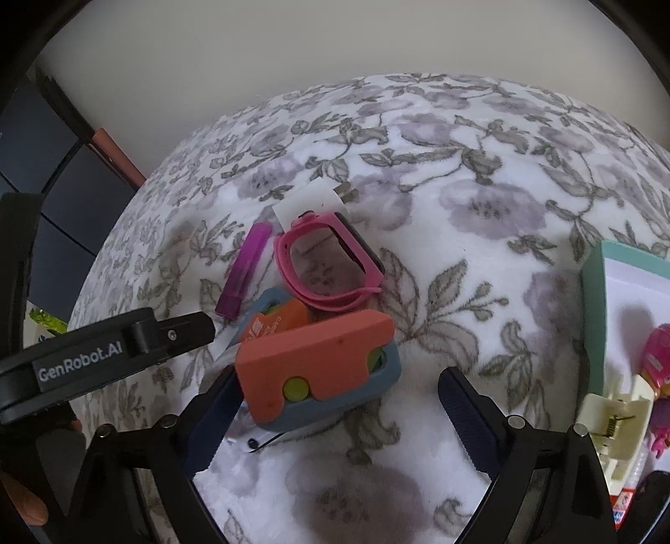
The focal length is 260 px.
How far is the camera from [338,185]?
19.5 centimetres

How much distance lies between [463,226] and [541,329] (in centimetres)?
7.7

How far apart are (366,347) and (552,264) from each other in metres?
0.120

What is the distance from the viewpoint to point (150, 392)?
17.2 centimetres

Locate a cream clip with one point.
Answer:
(616, 423)

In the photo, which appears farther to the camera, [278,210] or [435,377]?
[278,210]

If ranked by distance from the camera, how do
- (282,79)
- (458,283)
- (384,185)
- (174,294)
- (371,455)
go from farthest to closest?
1. (282,79)
2. (174,294)
3. (384,185)
4. (458,283)
5. (371,455)

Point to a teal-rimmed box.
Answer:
(593, 306)

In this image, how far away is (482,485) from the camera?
8.2 cm

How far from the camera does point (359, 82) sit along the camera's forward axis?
0.990ft

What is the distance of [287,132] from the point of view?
0.283 m

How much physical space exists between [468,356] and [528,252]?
0.073m

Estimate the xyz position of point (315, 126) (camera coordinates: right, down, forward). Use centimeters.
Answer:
(-3.0, -20.6, 26.5)

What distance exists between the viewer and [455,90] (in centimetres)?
21.9

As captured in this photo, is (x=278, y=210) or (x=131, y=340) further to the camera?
(x=278, y=210)

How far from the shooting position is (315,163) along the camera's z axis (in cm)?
21.9

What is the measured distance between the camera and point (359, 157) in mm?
202

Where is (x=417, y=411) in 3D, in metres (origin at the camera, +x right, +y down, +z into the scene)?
(0.037, 0.056, 0.110)

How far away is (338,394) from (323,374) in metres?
0.011
